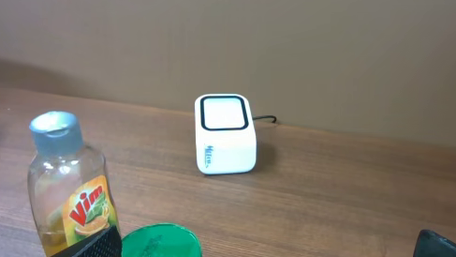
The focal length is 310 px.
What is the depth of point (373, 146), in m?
0.573
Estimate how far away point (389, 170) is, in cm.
49.8
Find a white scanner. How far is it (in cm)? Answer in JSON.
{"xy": [226, 133], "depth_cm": 44.8}
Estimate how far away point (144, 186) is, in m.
0.424
